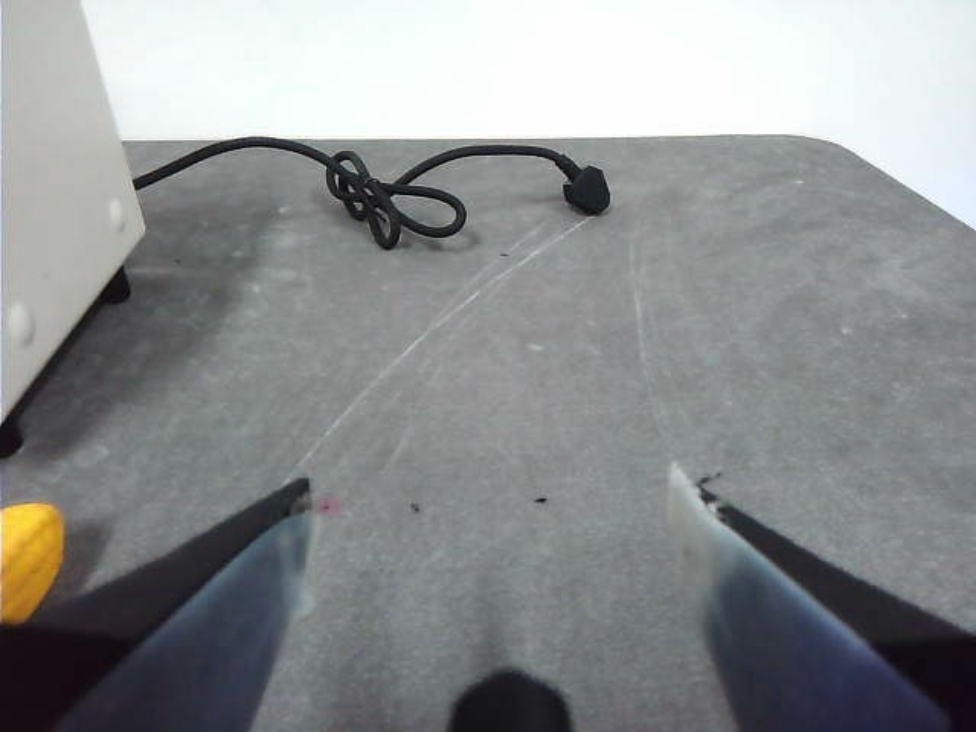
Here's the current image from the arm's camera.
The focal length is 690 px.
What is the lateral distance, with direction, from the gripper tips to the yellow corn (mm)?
left: 160 mm
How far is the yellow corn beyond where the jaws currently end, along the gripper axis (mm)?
about 85 mm
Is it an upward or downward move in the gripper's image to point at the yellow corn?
down
